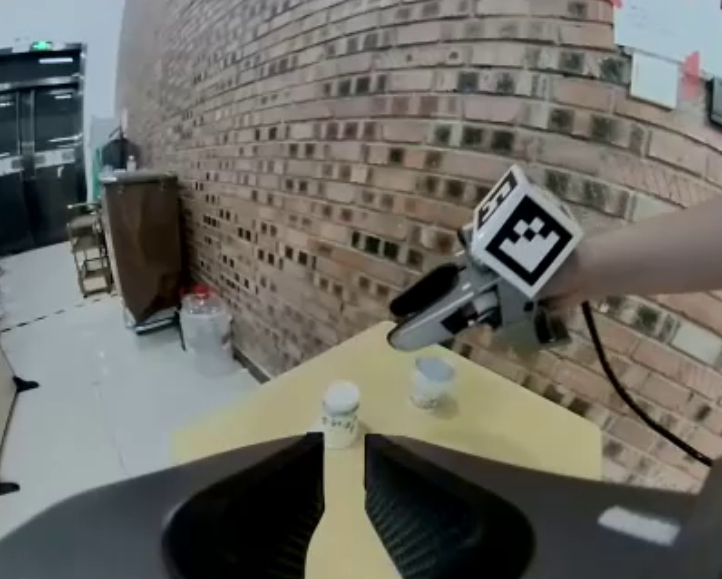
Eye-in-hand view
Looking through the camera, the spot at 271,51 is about 0.794 m away.
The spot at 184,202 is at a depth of 1.553 m.
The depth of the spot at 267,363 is 1.323 m.
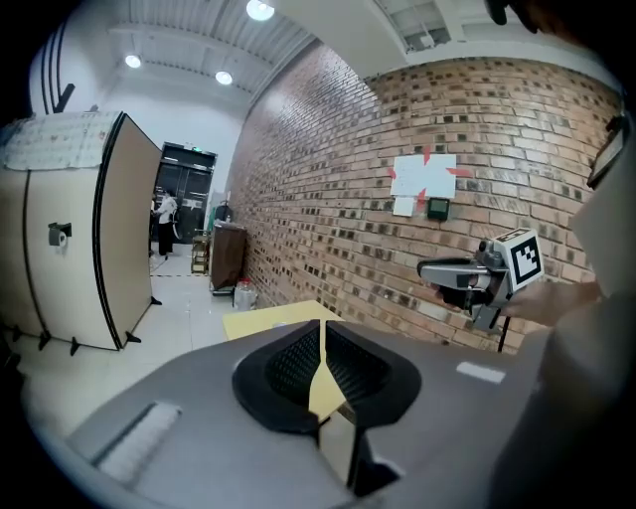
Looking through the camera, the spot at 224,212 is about 2.769 m away.
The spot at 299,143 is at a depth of 1.324 m.
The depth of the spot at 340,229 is 0.911 m.
